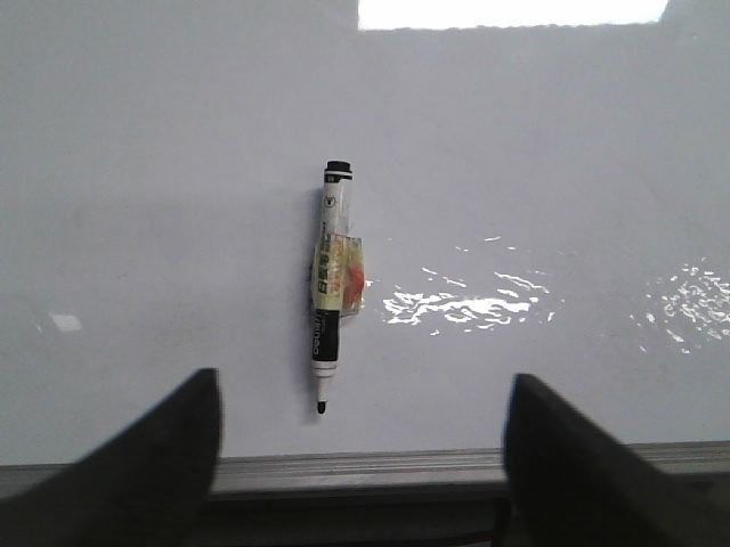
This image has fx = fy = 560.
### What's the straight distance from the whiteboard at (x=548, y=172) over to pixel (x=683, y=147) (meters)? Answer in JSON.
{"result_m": 0.08}

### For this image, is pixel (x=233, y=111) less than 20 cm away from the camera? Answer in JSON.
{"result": false}

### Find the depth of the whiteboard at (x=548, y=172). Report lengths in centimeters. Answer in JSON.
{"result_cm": 33}

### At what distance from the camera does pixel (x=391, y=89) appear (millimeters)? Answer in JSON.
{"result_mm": 329}

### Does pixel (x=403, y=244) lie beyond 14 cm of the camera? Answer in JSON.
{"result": true}

